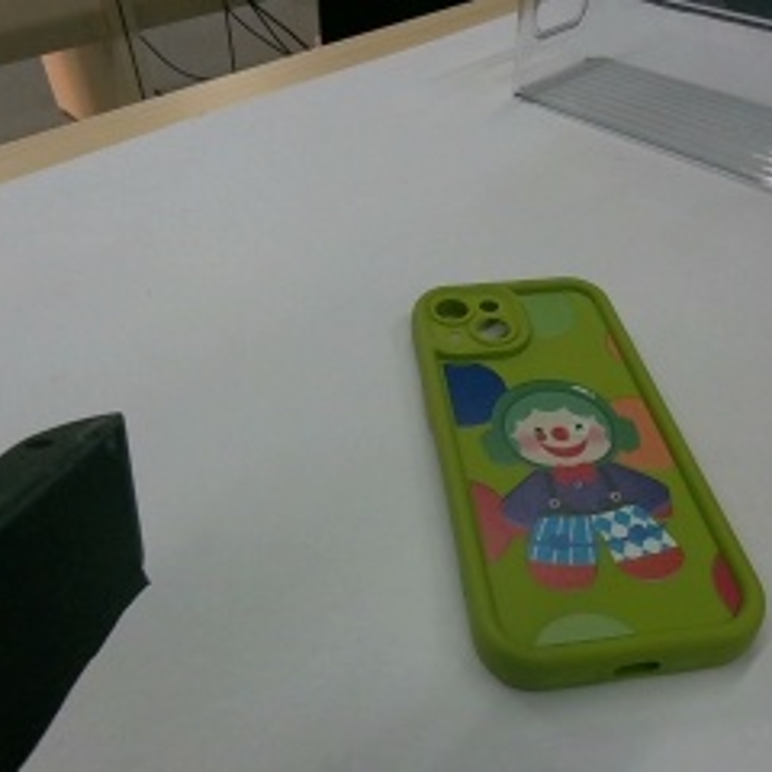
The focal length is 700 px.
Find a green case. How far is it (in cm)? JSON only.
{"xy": [612, 590], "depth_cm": 18.1}
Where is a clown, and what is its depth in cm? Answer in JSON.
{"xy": [583, 503], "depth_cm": 20.0}
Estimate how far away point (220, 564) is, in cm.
19.4
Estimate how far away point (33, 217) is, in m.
0.33
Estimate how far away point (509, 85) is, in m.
0.45
